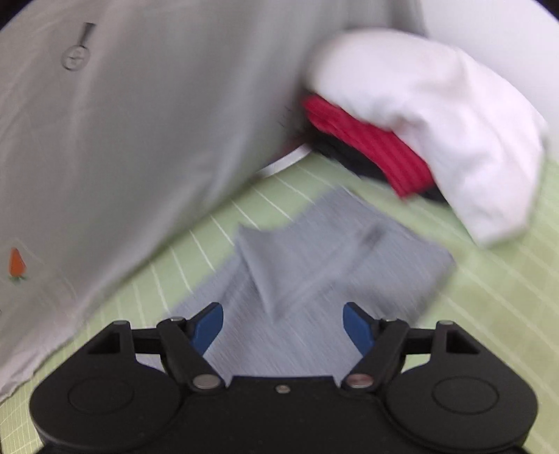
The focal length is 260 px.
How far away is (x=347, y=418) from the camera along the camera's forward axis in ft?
0.142

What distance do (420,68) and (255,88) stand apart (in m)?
0.209

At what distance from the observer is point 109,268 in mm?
315

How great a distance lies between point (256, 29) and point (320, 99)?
0.433ft

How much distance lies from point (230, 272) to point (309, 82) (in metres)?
0.282

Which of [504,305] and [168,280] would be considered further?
[168,280]

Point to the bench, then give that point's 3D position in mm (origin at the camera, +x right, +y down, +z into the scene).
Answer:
[489,297], at (191, 51, 185)

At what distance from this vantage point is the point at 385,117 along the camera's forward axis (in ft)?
0.803

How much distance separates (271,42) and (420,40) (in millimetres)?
237

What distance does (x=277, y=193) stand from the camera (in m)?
0.371

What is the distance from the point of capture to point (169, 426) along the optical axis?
0.038 m

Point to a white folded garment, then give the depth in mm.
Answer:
[436,122], 203 mm

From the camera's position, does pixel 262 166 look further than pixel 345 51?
Yes

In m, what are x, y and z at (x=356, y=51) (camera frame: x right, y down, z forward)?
(0.092, -0.251, 0.264)

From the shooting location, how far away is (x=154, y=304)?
291mm

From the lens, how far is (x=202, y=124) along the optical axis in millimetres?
283

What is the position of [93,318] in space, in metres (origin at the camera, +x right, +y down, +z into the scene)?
(-0.295, 0.116, 0.304)

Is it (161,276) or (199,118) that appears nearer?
(199,118)

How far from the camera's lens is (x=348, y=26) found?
288 mm

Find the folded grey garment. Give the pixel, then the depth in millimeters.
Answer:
[314,265], 268 millimeters
